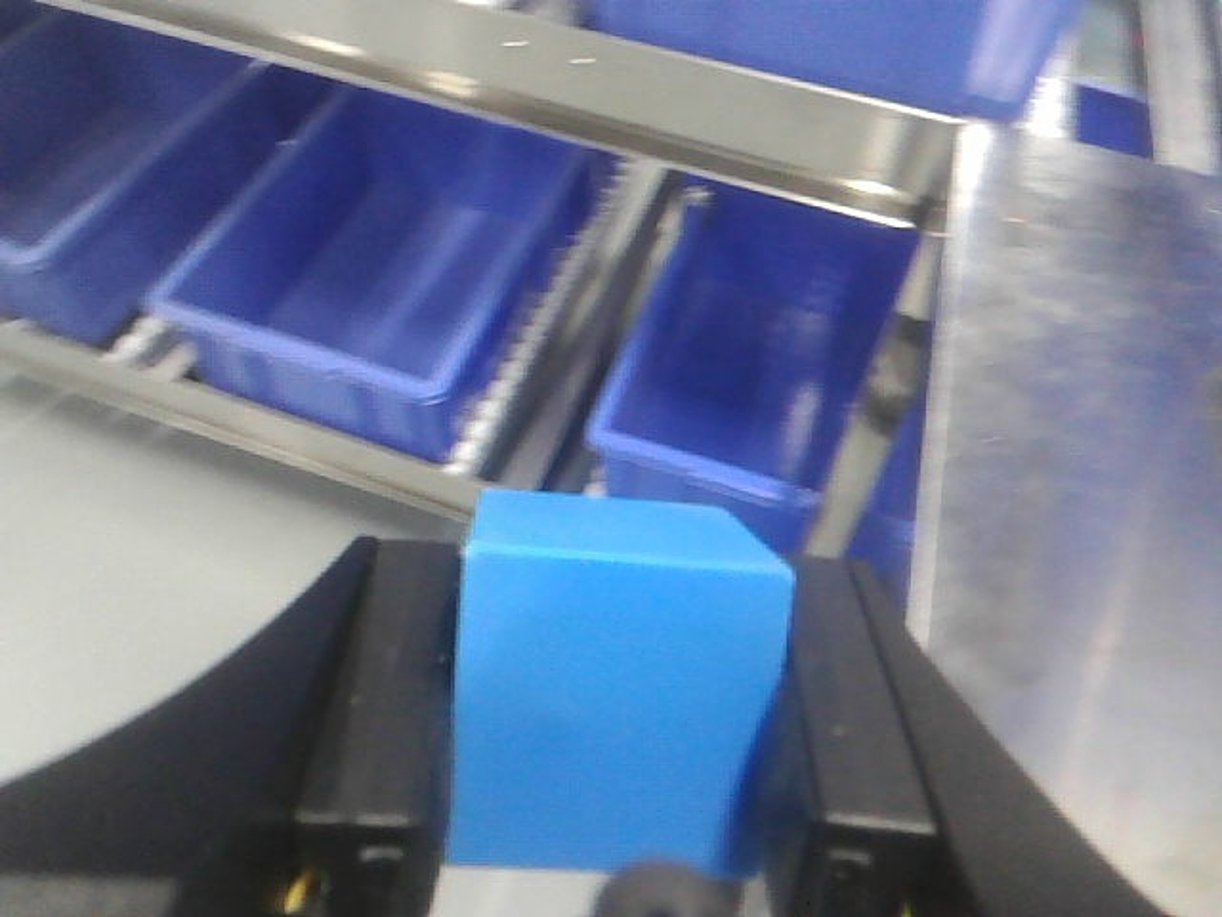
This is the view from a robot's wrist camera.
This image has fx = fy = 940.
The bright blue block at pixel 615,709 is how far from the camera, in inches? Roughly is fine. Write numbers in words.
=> Four inches.
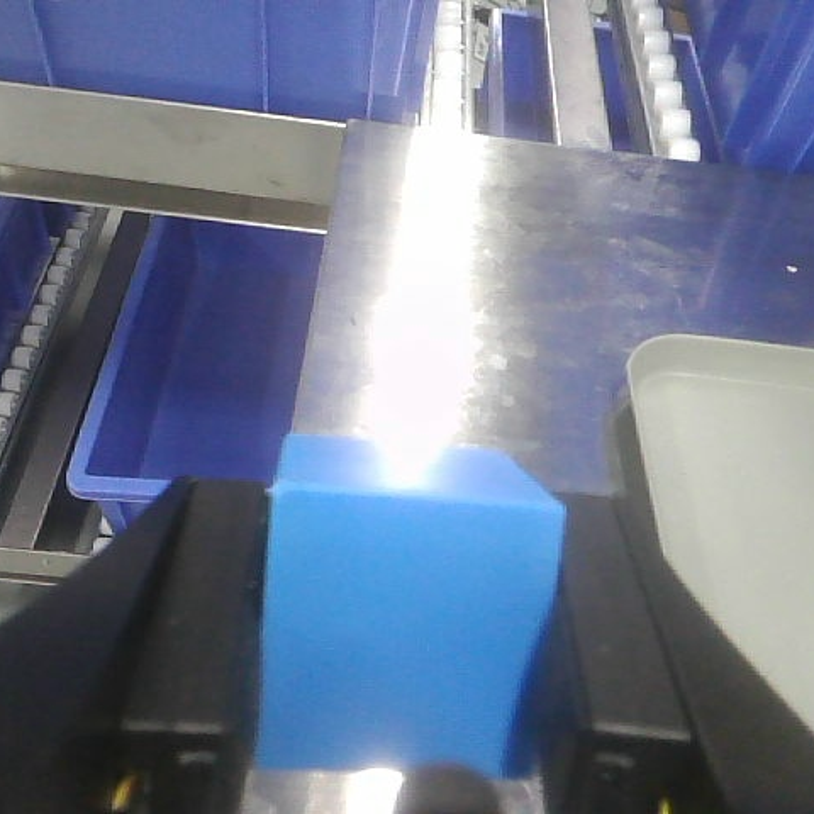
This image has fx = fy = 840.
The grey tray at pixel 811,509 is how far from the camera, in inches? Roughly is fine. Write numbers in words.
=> Fourteen inches.
